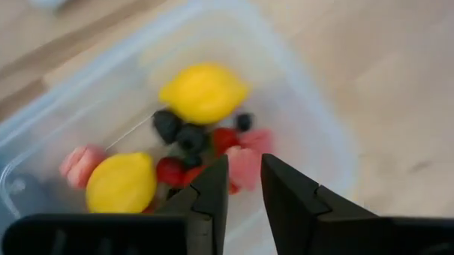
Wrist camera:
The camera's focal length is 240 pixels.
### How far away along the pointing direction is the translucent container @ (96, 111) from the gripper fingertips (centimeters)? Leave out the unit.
8.7

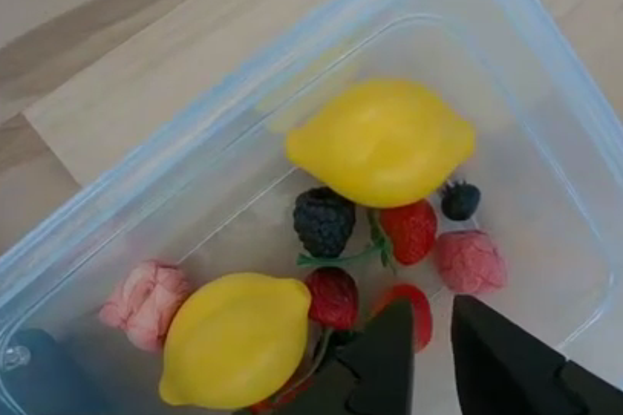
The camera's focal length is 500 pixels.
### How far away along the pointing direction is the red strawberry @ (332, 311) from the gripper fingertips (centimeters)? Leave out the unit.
6.2

